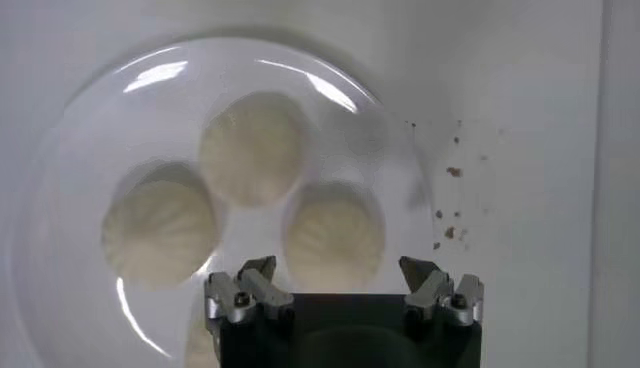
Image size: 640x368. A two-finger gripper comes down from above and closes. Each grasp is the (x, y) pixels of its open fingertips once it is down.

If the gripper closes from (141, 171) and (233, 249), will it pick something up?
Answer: No

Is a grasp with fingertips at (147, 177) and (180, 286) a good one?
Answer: Yes

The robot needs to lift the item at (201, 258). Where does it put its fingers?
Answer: [[129, 182], [201, 278]]

